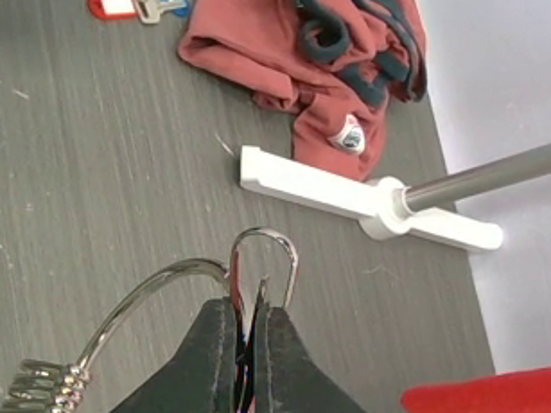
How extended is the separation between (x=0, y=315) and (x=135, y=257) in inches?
4.16

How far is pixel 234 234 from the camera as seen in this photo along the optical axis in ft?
1.85

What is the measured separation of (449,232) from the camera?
28.84 inches

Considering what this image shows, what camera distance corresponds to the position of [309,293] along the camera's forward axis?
60.2cm

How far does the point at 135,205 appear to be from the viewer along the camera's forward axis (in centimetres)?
50.5

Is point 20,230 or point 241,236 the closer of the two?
point 20,230

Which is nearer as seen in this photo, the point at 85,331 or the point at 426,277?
the point at 85,331

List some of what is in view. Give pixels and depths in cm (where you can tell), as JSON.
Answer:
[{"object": "red-tagged key", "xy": [117, 4], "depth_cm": 54.3}, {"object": "keyring", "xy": [131, 306]}]

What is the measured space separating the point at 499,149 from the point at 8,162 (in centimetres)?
54.6

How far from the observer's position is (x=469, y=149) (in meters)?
0.82

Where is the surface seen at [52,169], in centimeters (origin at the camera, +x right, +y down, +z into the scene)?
(-14.9, -2.4, 46.8)

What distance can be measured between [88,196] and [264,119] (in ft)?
0.65

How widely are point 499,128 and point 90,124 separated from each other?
0.48m

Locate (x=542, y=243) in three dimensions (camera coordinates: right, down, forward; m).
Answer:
(0.286, 0.040, 0.762)

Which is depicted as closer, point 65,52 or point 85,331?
point 85,331

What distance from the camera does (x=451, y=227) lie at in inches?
28.89

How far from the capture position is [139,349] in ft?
1.55

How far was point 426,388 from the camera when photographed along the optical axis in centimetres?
45.4
